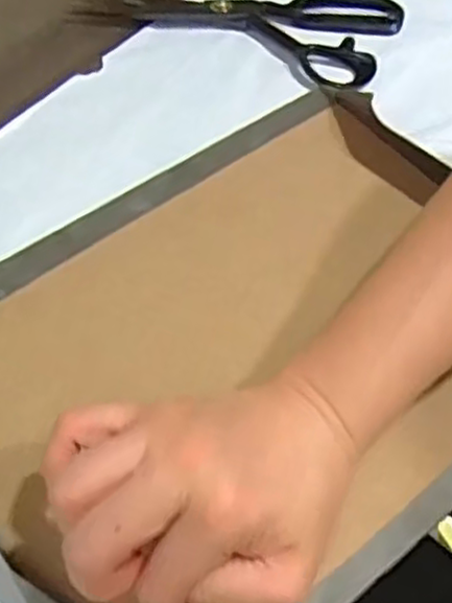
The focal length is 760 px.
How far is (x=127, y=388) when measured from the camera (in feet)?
1.273

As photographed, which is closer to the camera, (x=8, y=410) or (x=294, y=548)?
(x=294, y=548)

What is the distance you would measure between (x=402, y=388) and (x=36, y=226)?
25.5 centimetres

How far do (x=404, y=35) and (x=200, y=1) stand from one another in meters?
0.155

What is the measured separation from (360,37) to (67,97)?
0.215m

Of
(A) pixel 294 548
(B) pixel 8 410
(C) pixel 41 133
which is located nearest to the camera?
(A) pixel 294 548

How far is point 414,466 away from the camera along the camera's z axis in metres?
0.361

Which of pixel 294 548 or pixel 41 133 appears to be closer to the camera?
pixel 294 548

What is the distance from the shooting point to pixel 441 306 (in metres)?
0.334

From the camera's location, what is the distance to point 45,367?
1.297ft

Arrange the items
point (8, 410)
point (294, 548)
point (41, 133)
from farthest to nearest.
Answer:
point (41, 133) > point (8, 410) > point (294, 548)

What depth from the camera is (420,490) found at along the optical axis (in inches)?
14.15

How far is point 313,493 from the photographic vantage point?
0.298 metres

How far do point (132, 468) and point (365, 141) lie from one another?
0.904 ft

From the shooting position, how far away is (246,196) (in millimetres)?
447

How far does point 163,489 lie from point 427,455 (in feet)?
0.463

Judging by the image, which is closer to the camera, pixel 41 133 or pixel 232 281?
pixel 232 281

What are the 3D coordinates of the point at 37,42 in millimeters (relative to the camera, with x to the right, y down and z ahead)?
(-140, -194, 559)

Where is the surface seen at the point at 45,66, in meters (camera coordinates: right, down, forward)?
(-0.130, -0.171, 0.543)

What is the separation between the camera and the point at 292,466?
0.301 meters

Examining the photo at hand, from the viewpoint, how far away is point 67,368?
39.5 cm

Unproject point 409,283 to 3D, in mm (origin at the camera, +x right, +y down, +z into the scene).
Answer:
(83, -9, 340)
